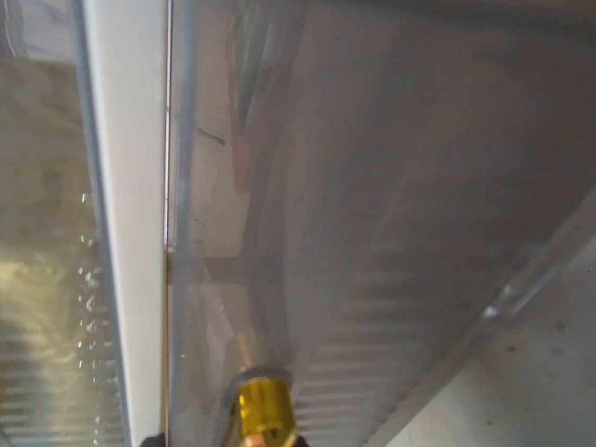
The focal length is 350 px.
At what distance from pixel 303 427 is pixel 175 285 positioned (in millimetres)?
67

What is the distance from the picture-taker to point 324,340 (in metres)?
0.09

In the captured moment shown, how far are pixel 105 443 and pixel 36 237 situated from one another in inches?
2.70

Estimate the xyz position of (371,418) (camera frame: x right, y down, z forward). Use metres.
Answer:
(0.022, 0.058, 0.117)

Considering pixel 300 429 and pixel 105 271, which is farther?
pixel 300 429

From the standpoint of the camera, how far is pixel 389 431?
0.405 ft

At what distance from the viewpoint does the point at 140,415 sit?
86mm

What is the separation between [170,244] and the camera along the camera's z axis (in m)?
0.07

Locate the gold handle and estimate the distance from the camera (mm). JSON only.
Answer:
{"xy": [261, 431], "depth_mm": 83}

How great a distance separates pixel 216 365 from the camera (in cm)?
8.7

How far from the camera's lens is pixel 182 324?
7.8 centimetres

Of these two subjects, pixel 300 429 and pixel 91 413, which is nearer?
pixel 91 413

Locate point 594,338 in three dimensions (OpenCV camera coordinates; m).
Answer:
(0.060, 0.023, 0.087)

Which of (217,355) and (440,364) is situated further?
(440,364)

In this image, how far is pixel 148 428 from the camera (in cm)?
8.9

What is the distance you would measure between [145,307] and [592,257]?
97 mm

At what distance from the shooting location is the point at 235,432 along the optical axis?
0.09 meters

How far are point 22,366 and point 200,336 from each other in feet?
0.14
